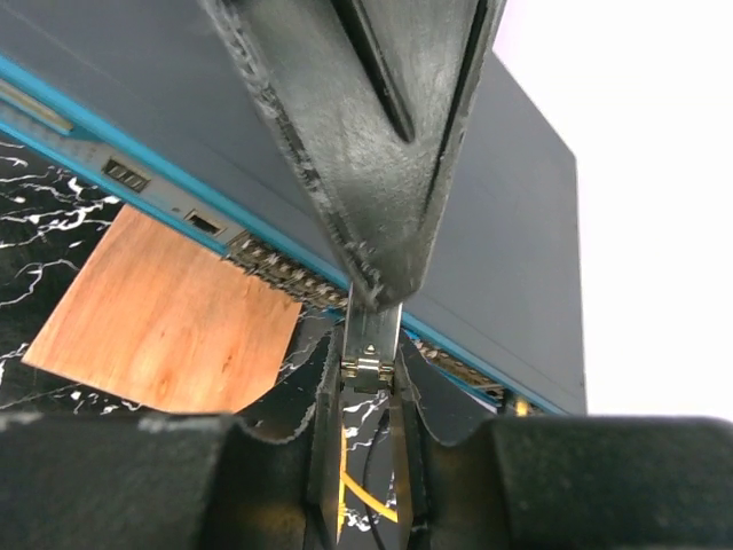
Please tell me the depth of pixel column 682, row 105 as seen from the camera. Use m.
around 0.411 metres
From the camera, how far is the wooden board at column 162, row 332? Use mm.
around 446 millimetres
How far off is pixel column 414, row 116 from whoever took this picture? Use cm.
around 8.7 centimetres
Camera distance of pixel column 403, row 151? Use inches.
around 3.6 inches
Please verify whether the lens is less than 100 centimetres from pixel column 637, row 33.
yes
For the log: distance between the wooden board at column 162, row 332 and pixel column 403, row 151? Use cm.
around 42.3 centimetres
